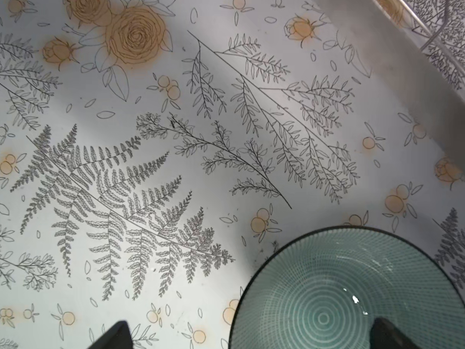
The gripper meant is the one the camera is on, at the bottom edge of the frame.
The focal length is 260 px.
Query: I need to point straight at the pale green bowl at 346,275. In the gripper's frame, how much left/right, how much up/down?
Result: Move the gripper 2.3 in to the right and 1.2 in down.
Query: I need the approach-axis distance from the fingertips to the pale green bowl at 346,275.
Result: Roughly 2.3 in.
